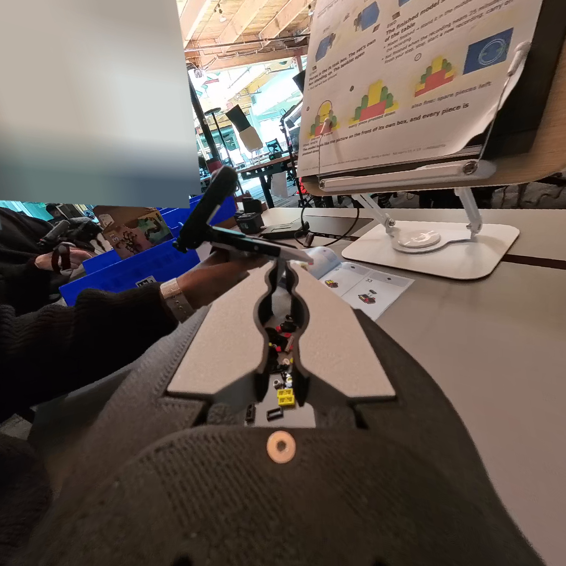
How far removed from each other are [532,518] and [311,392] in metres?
0.173

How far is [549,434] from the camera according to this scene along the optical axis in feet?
0.519

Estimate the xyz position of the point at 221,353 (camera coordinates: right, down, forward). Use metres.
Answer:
(-0.019, 0.022, 0.075)

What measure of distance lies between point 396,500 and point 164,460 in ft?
0.146

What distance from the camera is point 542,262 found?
11.36 inches

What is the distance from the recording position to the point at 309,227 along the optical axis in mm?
645

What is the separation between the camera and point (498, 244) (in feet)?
1.106

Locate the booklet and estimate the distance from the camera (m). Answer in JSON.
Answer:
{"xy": [361, 284], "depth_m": 0.355}

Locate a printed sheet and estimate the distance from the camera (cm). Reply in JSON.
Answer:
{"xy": [398, 76], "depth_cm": 27.3}

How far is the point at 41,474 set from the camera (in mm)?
246

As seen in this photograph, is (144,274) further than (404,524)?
Yes

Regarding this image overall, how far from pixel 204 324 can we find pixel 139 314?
0.279m

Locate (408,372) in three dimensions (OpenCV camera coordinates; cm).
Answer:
(3.7, 2.6, 7.0)

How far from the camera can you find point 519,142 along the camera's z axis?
206 millimetres

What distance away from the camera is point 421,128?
0.259 metres

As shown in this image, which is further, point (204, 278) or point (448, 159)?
point (204, 278)

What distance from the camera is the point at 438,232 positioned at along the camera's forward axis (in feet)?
1.352

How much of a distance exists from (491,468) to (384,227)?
422mm

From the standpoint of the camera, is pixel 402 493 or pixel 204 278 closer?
pixel 402 493
